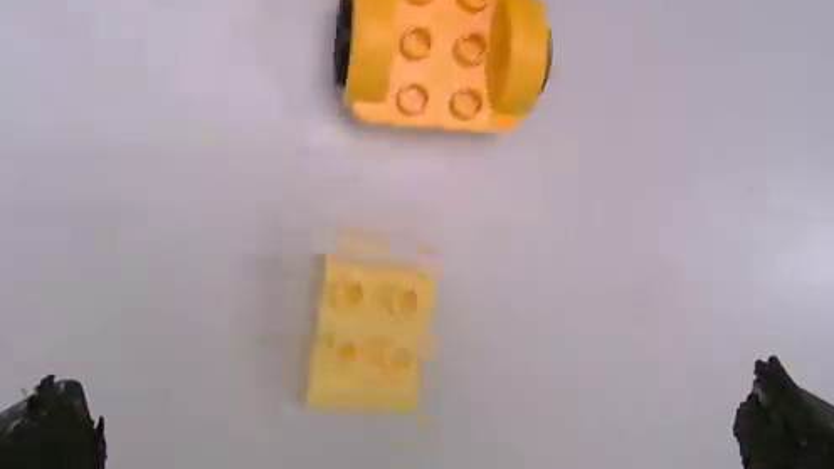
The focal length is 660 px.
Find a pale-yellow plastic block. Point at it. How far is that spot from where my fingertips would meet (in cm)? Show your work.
Where the fingertips would meet: pixel (407, 417), depth ≈ 9.5 cm
Pale-yellow plastic block: pixel (374, 325), depth ≈ 18.7 cm
Forward = object depth − fingertip depth = 18.7 − 9.5 = 9.2 cm
Right of the fingertips ≈ -0.9 cm
Down from the fingertips ≈ 0.7 cm
Total distance = √(forward² + right² + down²) = √(9.2² + (-0.9)² + 0.7²) = 9.3 cm
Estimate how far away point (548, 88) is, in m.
0.21
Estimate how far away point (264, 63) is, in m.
0.20
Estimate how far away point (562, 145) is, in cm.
21.6
